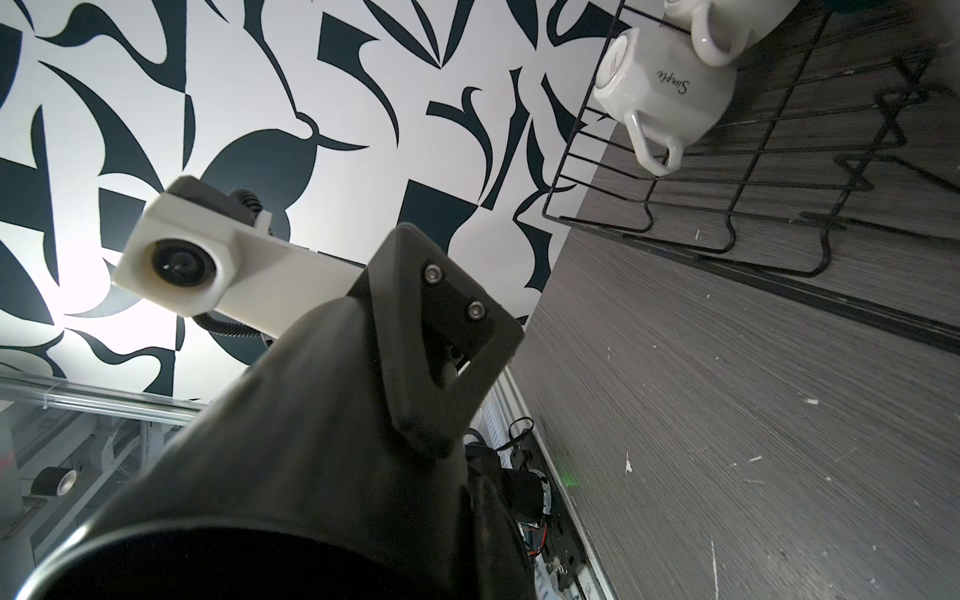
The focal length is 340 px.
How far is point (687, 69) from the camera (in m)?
0.302
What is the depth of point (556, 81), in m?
0.538
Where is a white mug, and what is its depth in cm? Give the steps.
Location: (658, 90)
Edges: (603, 56), (706, 130)
Size in the image = √((706 − 603)² + (130 − 56)²) = 127 px
True size ≈ 12.1 cm
Distance = focal length × true size / size in the image = 340 × 12.1 / 127 = 32.4 cm
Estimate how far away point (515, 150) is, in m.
0.568
